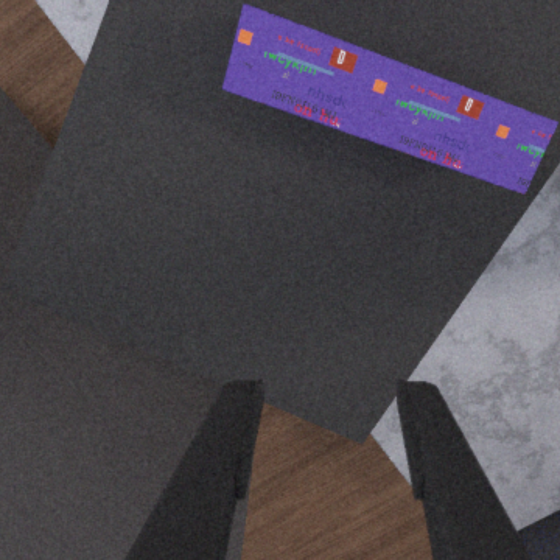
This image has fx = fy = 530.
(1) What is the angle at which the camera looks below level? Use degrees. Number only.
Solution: 68
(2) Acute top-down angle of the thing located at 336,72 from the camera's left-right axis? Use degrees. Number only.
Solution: 17
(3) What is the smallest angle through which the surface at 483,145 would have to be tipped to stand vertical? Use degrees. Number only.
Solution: 90
